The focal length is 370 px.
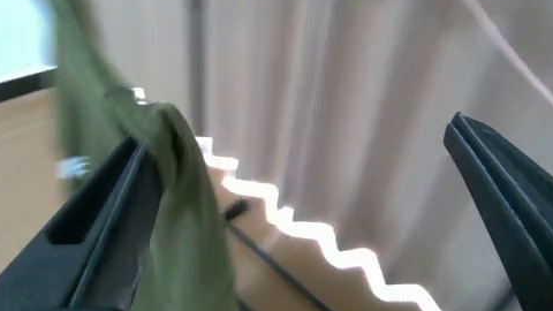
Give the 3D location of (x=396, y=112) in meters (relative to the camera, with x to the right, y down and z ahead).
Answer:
(0.261, -0.093, 0.803)

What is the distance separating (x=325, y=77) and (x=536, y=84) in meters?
0.42

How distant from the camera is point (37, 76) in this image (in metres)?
1.77

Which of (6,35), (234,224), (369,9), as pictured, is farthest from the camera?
(6,35)

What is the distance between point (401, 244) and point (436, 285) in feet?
0.45

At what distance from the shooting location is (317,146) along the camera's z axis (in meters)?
1.00

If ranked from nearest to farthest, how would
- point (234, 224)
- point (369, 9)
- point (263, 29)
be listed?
point (369, 9) < point (263, 29) < point (234, 224)

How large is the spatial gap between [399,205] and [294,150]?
0.32 m

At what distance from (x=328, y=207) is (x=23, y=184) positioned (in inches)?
40.66

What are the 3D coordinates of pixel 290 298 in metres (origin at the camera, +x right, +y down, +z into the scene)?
(0.041, 0.384, 1.021)

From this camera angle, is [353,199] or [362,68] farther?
[353,199]

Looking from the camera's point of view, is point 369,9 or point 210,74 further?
point 210,74

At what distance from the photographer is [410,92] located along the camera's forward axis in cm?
76.2

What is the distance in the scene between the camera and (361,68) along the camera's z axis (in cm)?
80.3

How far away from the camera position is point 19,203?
1237 mm

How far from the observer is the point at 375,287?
1.05 metres

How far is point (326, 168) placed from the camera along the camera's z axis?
40.10 inches

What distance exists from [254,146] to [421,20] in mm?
627

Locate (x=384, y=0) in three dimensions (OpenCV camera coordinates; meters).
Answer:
(0.206, -0.294, 0.698)

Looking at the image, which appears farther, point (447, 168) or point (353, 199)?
point (353, 199)

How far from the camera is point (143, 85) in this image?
4.521ft

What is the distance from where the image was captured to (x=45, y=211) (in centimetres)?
122.4

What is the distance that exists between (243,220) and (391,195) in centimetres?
48.8
